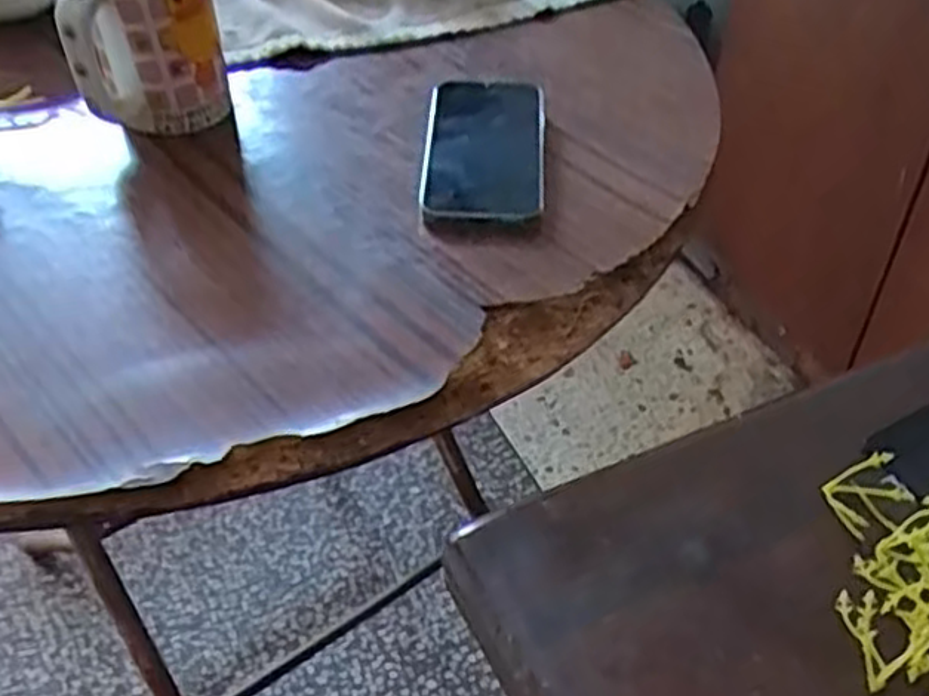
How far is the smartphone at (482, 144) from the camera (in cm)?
65.4
